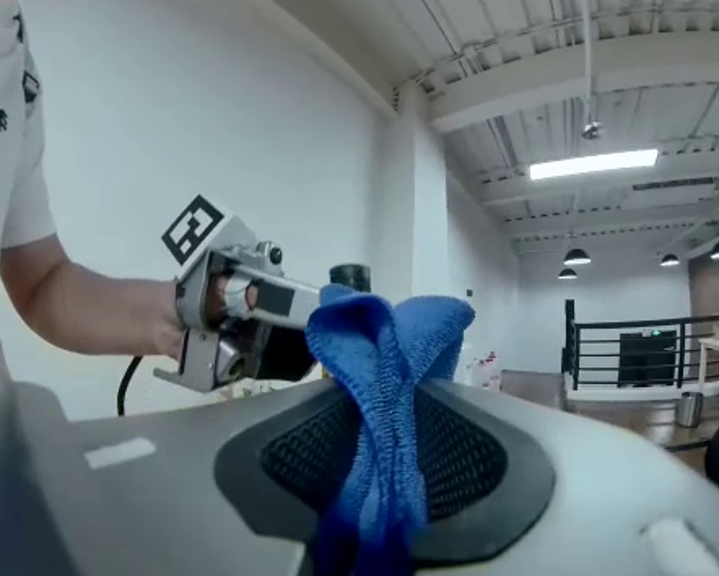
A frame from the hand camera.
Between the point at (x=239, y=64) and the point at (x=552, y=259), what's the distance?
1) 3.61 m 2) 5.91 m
2)
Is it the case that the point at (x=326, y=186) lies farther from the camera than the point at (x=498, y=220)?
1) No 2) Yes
1)
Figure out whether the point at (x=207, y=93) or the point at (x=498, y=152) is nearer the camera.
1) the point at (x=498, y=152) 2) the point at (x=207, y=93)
2)
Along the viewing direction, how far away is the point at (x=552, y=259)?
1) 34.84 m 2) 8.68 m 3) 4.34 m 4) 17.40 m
3)
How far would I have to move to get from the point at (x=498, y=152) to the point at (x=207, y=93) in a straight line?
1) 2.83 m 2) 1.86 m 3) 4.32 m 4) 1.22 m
1)
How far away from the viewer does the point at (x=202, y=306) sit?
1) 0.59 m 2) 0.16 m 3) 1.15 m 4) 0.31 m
2)
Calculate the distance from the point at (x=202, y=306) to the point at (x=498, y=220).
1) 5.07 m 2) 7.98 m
1)
